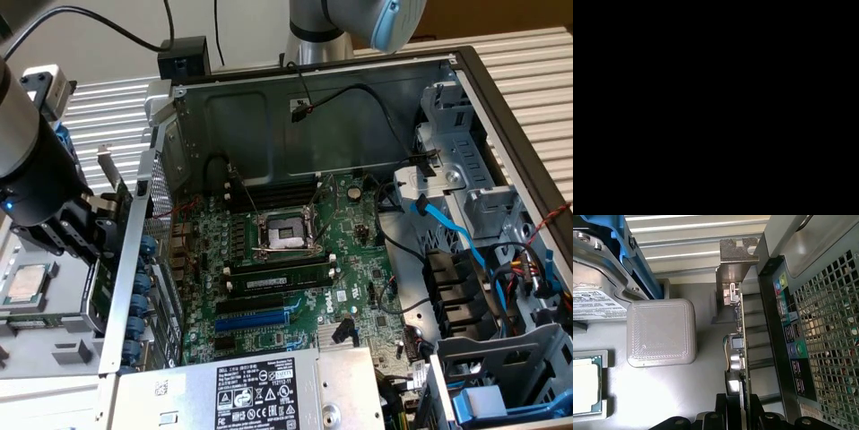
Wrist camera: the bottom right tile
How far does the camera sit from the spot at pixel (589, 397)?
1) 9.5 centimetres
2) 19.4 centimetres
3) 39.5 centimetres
2
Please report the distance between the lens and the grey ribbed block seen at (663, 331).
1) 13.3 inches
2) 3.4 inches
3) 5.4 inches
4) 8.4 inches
2
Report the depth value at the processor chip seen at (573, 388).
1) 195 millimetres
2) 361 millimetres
1
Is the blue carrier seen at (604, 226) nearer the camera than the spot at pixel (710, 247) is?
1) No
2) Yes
2
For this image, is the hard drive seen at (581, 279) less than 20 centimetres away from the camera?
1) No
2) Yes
2
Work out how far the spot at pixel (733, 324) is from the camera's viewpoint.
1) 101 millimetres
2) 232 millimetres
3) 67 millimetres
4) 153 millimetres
2
